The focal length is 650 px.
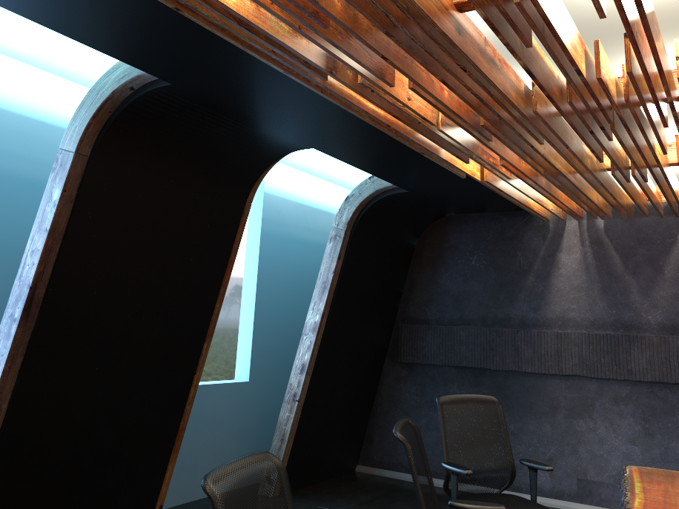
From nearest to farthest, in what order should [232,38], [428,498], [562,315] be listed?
1. [232,38]
2. [428,498]
3. [562,315]

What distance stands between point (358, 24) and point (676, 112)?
1976 millimetres

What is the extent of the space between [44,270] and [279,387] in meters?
4.15

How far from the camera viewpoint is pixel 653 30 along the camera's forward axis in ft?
8.73

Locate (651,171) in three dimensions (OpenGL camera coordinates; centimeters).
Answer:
(235, 62, -484)

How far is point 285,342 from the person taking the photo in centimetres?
789

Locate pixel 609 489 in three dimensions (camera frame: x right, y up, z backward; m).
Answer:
(2.66, -2.28, -6.82)

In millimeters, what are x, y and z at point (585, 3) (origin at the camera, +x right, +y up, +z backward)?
(1430, 1448, -3602)

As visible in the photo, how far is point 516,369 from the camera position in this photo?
738cm

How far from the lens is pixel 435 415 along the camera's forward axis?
7841 millimetres

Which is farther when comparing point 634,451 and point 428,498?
point 634,451

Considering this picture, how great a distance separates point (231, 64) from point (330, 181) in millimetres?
5287

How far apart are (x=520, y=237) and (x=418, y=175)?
7.18ft

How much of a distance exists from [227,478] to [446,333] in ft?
19.3

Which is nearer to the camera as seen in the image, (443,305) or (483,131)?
(483,131)

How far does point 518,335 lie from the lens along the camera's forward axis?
7404 mm

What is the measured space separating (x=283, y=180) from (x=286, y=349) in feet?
6.55

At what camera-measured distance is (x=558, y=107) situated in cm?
351

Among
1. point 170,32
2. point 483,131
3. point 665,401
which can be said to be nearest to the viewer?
point 170,32

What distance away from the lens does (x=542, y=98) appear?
3735 millimetres

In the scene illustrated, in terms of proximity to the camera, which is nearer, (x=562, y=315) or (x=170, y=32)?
(x=170, y=32)

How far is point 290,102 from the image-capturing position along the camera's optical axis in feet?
13.2

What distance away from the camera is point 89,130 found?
158 inches
